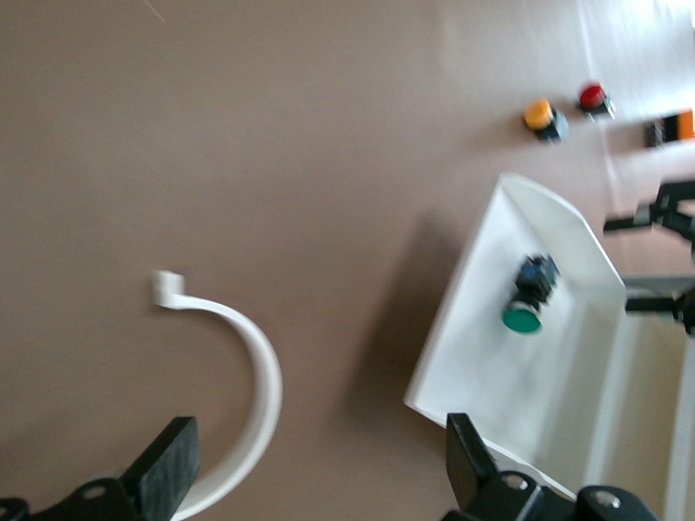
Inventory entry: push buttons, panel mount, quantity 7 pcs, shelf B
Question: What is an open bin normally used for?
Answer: It is normally used for holding and sorting small items.

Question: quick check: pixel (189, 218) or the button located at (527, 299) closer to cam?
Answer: Going with pixel (189, 218).

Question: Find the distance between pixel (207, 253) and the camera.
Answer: Around 336 millimetres.

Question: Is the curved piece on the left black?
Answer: No, the curved piece on the left is white.

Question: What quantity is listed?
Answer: 7 pcs

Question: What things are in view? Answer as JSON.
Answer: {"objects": ["white curved piece", "white open bin", "green-topped button", "yellow-orange-topped button", "red-topped button", "black and orange object", "black gripper parts", "brown surface"]}

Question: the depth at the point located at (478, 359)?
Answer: 411 millimetres.

